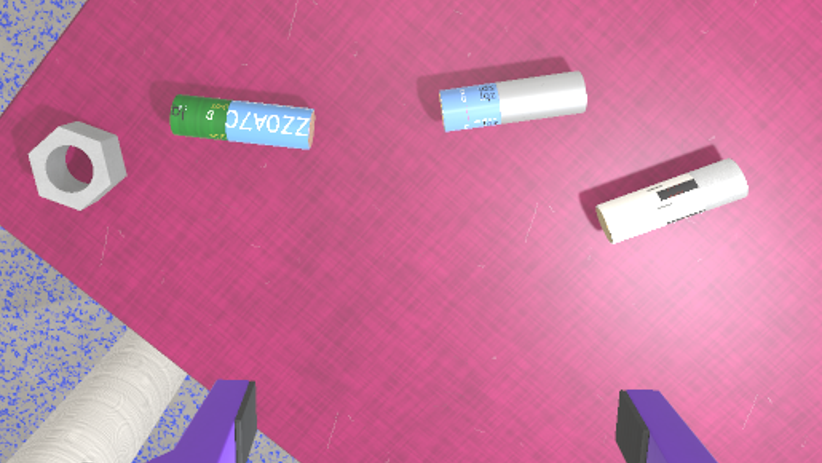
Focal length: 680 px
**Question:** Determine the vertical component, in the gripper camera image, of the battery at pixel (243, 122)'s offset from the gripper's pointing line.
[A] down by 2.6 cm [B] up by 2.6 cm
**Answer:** B

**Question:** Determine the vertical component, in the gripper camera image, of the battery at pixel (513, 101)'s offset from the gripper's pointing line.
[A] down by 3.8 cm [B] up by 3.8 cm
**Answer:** B

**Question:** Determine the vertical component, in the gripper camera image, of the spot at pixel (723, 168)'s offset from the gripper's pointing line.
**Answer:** up by 0.4 cm

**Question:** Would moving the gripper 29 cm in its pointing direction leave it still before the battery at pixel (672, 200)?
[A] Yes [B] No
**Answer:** B

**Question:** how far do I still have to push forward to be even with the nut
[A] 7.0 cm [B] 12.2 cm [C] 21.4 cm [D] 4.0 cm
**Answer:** C

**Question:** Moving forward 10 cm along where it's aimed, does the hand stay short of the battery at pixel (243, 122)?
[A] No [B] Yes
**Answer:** B

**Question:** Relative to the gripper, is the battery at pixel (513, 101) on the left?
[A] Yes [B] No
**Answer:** B

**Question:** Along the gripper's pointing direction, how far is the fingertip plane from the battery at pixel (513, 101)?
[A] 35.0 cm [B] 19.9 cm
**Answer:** B

